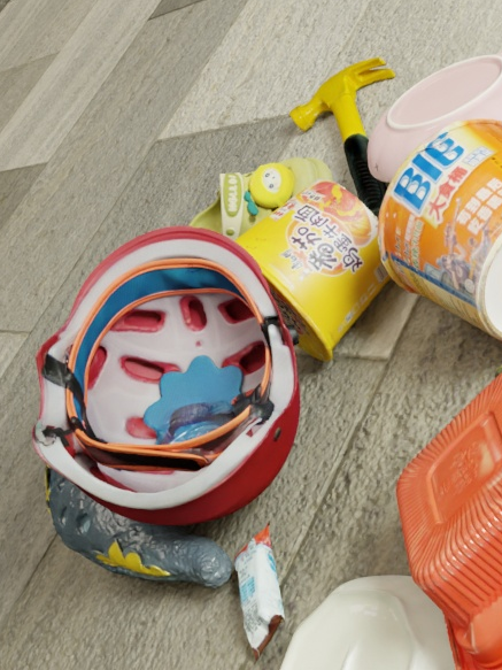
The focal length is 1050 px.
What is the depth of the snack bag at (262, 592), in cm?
78.9
